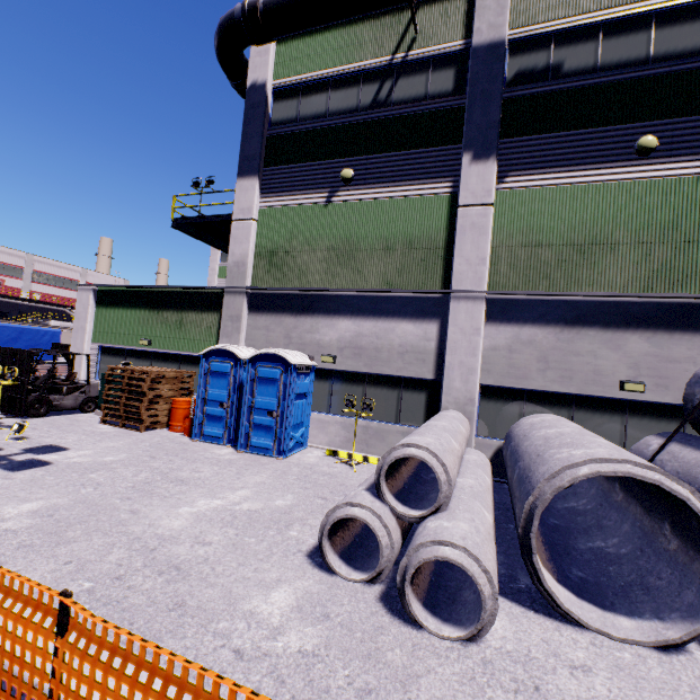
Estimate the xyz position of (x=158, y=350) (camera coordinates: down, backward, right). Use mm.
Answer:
(6, -14433, -7611)

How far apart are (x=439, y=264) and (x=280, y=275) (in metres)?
5.44

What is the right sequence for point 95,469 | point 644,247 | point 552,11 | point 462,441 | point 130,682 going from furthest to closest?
1. point 552,11
2. point 644,247
3. point 95,469
4. point 462,441
5. point 130,682

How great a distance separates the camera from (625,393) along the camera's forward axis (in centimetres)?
884

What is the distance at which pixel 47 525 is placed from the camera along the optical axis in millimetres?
5296

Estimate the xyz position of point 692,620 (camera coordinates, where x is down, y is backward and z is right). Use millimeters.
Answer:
(2884, -3787, 3654)

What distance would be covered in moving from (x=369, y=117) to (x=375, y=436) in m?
10.3

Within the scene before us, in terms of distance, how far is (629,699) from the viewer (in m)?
3.20

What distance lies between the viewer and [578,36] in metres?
9.90

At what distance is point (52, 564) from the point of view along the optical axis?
4.42 m

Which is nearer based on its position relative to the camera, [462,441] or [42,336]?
[462,441]

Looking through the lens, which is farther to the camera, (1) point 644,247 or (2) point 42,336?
(2) point 42,336

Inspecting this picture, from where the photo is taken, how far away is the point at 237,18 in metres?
11.9

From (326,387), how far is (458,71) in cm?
1059

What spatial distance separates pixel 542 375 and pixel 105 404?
44.6ft

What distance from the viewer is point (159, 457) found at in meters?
9.06

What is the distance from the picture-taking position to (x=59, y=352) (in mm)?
13350

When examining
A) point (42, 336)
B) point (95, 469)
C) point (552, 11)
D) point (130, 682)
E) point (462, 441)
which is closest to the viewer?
point (130, 682)

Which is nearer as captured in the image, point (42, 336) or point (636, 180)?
point (636, 180)

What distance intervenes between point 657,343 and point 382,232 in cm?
783

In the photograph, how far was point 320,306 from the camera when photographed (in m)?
12.0

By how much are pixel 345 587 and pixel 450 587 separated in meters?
1.34

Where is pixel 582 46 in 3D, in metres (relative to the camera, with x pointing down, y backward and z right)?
(-8.30, -9.85, 6.37)
